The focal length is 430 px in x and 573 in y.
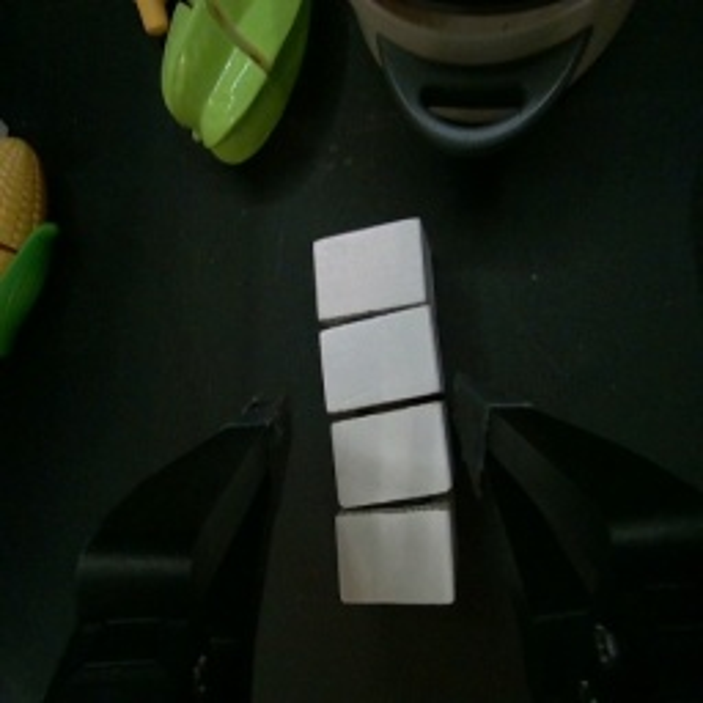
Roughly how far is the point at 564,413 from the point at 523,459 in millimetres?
63

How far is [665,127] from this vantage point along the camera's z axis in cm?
14.7

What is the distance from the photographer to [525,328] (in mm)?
157

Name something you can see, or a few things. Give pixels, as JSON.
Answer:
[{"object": "pot", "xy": [490, 42]}, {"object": "white sushi roll", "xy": [383, 416]}]

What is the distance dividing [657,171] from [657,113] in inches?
0.61

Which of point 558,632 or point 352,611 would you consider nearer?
point 558,632

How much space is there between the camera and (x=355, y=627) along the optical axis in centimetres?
16.9

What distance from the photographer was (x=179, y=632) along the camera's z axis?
2.70 inches

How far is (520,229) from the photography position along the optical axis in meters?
0.160

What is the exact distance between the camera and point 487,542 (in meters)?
0.156

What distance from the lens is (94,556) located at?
0.231ft

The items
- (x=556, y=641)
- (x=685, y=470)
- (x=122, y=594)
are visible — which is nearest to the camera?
(x=122, y=594)

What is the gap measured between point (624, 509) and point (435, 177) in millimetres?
121

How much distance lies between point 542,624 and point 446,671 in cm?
7.1

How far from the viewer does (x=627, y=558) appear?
0.070 m

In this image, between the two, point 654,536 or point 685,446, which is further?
point 685,446

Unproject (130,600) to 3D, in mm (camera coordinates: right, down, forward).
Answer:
(-36, 31, 70)

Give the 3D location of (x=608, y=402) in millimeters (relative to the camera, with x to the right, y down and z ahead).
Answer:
(88, 14, 148)
